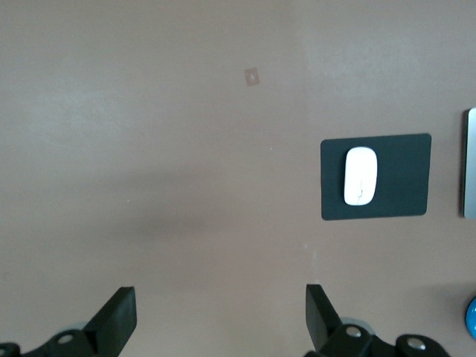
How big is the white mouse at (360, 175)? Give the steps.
Real span ≈ 11.5 cm
Edges: (359, 205), (362, 146)
Span in the image = √((362 - 359)² + (205 - 146)²) = 59 px
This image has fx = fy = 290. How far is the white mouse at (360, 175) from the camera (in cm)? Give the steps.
Depth = focal length · real span / span in the image = 290 · 11.5 / 59 = 56.5 cm
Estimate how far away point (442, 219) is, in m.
0.571
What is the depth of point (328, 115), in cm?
53.6
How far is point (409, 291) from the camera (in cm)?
60.9
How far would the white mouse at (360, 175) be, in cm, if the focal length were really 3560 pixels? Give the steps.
Depth = focal length · real span / span in the image = 3560 · 11.5 / 59 = 693.9 cm
